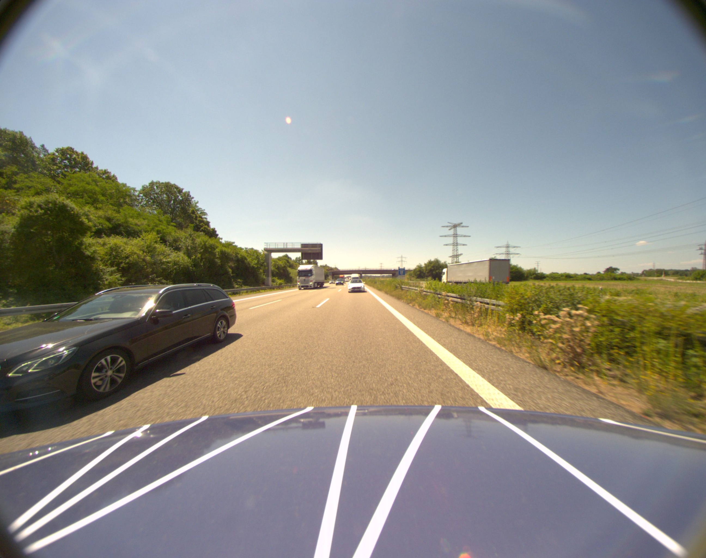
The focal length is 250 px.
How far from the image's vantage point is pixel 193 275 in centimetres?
2668

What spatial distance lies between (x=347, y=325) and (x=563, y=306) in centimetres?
593

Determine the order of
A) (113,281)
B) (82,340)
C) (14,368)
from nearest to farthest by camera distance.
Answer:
(14,368) < (82,340) < (113,281)

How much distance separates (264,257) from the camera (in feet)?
170

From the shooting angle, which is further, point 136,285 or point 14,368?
point 136,285

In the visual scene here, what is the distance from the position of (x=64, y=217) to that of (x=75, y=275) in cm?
475

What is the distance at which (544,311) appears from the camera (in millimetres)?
5274

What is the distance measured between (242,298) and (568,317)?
964 inches

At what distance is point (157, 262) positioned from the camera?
2348cm

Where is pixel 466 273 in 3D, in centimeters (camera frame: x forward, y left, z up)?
(3656, -1650, 127)

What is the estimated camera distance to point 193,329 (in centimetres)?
522

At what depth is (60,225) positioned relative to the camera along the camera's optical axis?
44.9ft

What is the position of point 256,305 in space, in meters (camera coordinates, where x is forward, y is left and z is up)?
(16.99, 6.67, -1.59)

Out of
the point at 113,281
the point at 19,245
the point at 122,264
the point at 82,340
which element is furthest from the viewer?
the point at 122,264

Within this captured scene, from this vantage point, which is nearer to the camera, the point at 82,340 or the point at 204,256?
the point at 82,340

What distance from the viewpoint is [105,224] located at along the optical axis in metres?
23.1

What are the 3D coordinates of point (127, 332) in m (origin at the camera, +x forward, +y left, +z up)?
(3.81, 3.48, -0.77)

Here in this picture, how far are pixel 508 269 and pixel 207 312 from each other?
99.9 ft

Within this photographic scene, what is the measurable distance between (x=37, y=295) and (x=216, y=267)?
1760cm

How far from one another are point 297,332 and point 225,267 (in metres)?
29.9

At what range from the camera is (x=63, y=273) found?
48.5 feet

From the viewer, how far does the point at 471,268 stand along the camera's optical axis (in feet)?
114

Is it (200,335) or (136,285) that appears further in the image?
(136,285)
